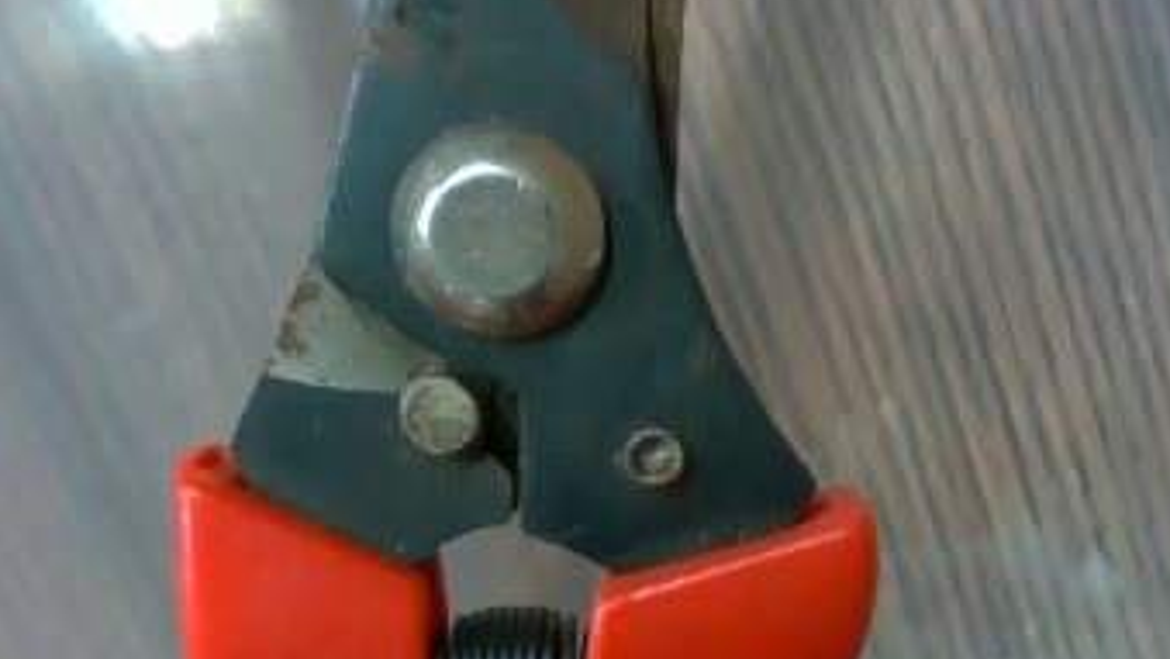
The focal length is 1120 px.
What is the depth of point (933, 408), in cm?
12.1
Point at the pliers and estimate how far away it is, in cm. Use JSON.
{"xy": [498, 377], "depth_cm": 7.6}
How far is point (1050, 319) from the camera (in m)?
0.115
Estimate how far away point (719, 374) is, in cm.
7.7
